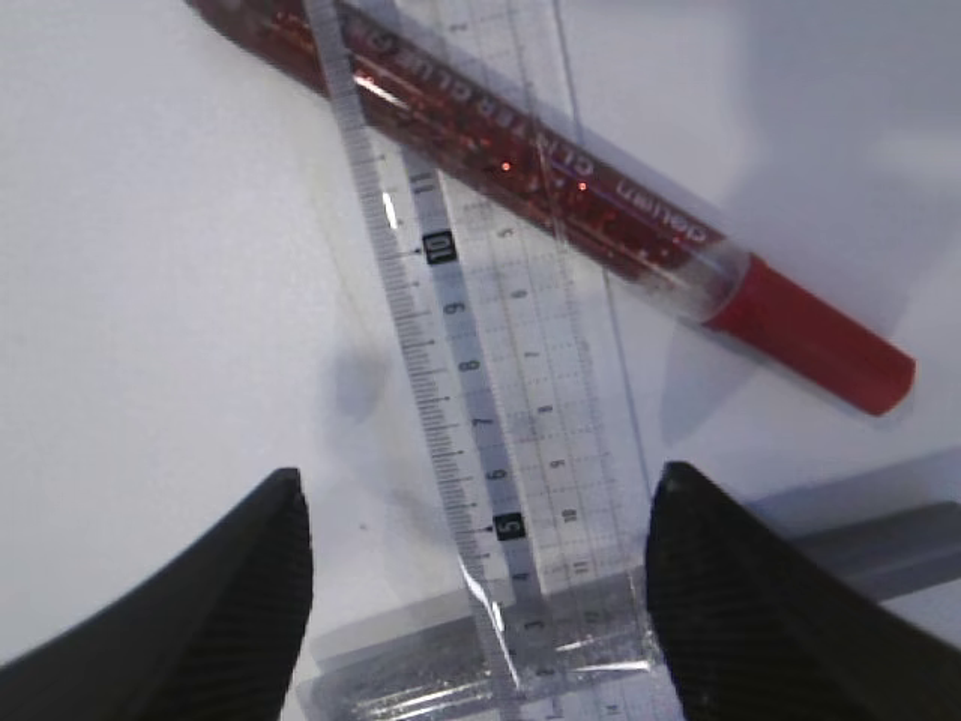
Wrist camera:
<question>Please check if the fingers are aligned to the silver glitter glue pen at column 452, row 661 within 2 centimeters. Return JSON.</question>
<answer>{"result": false}</answer>
